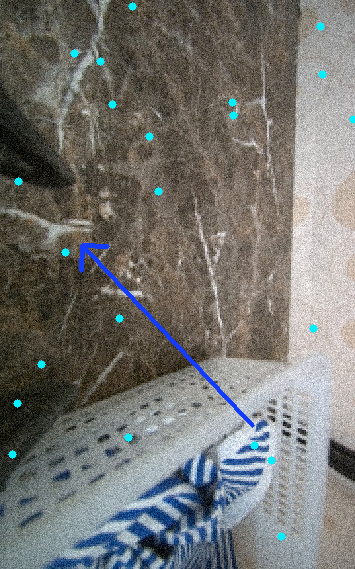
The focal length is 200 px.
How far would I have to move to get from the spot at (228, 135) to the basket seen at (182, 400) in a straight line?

Roughly 294 millimetres.

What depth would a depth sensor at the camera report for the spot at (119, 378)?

About 182 millimetres from the camera.

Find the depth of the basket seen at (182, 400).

Roughly 142 millimetres.

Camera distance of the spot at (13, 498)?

The spot at (13, 498) sits about 83 millimetres away.

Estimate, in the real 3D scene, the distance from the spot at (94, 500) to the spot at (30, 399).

I'd say 42 millimetres.

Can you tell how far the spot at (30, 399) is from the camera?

Somewhere near 82 millimetres.

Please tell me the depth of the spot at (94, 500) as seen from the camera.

Roughly 68 millimetres.

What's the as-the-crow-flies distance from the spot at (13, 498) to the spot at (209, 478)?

They're about 113 millimetres apart.

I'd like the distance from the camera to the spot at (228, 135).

Approximately 249 millimetres.

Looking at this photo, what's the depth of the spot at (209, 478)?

It's 141 millimetres away.

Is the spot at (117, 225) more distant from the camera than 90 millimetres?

yes

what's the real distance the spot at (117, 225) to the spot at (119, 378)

~137 millimetres

